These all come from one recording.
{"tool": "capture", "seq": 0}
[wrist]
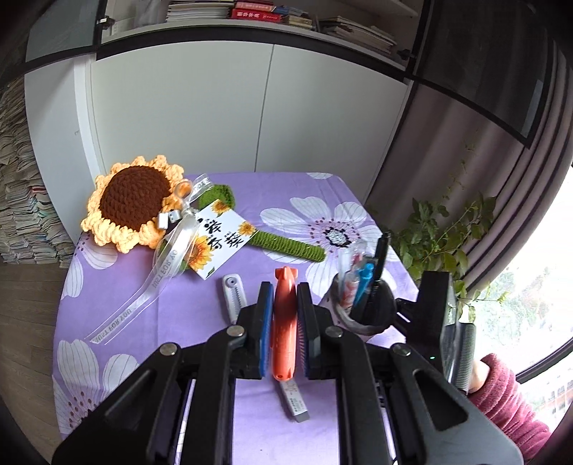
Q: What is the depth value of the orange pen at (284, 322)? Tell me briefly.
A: I'd estimate 116 mm.
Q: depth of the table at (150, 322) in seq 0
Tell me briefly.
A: Roughly 223 mm from the viewpoint.
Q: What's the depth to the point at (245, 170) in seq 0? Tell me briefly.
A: About 721 mm.
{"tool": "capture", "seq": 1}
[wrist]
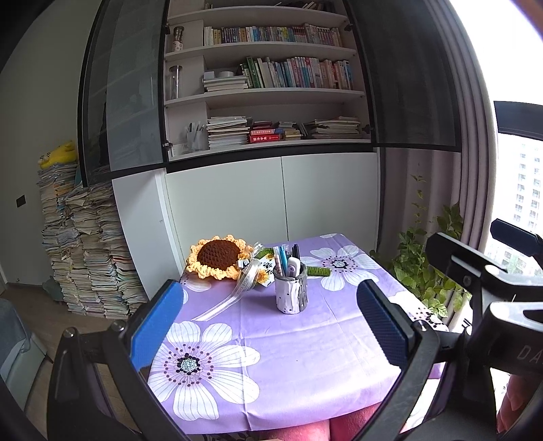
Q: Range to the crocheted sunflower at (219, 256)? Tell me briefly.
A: Approximately 582 mm.
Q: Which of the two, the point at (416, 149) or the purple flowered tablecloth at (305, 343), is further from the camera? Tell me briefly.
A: I think the point at (416, 149).
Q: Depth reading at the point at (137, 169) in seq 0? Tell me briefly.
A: Approximately 291 mm.
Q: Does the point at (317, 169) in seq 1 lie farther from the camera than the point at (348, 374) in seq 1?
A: Yes.
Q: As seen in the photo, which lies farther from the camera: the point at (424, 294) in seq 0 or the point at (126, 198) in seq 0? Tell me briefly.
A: Farther: the point at (126, 198) in seq 0
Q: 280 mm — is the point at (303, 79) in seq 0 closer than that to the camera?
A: No.
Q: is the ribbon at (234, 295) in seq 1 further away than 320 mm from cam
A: Yes.
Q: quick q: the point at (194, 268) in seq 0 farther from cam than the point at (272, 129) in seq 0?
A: No.
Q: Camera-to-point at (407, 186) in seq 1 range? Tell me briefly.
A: Roughly 886 mm from the viewpoint.
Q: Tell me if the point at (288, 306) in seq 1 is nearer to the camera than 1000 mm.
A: Yes.
